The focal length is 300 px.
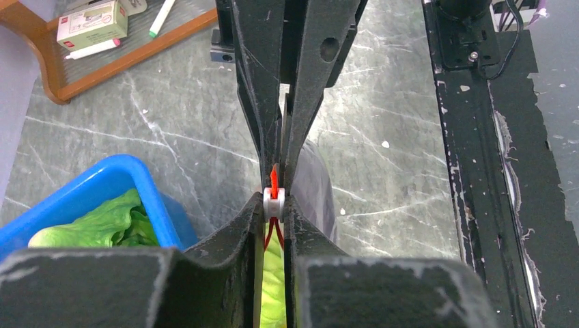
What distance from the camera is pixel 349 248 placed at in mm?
369

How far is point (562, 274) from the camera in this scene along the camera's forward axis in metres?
0.314

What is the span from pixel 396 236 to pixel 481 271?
98 mm

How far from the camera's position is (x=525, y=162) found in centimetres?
34.9

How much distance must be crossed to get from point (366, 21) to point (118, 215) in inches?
16.80

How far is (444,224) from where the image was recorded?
35.4cm

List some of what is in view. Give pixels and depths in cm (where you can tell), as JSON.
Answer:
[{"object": "small white slider", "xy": [274, 202], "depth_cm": 13.1}, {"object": "grey marbled tabletop", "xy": [382, 137], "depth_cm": 39.7}, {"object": "green toy lettuce", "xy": [274, 272]}, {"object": "narrow red-orange plastic zipper strip", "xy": [274, 179], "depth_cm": 14.1}]

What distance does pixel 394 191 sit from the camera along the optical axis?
376 mm

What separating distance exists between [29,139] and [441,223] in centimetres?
68.1

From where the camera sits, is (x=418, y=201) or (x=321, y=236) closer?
(x=321, y=236)

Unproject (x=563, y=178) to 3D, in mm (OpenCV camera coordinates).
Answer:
(318, 14, 337)

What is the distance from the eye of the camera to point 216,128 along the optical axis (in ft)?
1.486

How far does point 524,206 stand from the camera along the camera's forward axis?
33.7 cm

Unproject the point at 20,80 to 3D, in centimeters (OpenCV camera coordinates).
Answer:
(-49.5, -15.8, 53.8)

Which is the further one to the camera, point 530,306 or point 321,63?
point 530,306

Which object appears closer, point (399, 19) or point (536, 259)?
point (536, 259)

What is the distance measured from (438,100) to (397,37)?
0.114m

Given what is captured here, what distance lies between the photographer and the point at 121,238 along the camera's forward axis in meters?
0.295
